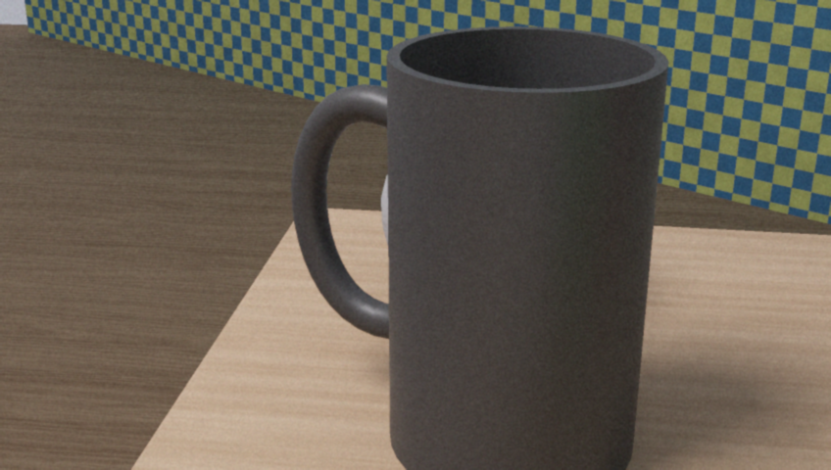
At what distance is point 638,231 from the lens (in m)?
0.256

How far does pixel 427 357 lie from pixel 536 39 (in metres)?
0.089

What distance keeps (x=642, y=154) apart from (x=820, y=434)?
109mm

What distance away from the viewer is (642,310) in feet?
0.890

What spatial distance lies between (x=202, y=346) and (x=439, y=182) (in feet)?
6.591

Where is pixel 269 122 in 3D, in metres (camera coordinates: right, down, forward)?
(-0.478, -0.369, 3.613)

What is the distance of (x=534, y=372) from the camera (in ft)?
0.842

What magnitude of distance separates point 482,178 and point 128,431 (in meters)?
1.780

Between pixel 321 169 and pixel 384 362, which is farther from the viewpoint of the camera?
pixel 384 362

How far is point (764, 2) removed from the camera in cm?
273.8

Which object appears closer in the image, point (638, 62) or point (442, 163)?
point (442, 163)

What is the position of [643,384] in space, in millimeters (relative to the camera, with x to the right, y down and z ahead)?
(68, 44, 327)

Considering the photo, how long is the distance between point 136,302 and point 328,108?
85.61 inches

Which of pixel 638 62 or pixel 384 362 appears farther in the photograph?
pixel 384 362

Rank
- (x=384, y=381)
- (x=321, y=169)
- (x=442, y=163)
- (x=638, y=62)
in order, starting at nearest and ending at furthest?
(x=442, y=163)
(x=638, y=62)
(x=321, y=169)
(x=384, y=381)

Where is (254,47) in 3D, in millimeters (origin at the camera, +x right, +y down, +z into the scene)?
(-583, -679, 3978)

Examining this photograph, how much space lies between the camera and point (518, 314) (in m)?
0.251

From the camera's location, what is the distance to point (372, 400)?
12.51 inches

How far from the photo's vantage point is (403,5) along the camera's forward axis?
11.410ft

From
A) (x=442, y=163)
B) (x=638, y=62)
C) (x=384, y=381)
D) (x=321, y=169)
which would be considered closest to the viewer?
(x=442, y=163)

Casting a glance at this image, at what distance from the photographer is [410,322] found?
0.268 m

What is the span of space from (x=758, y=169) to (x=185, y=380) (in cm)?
162.2

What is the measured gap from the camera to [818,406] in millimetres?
315
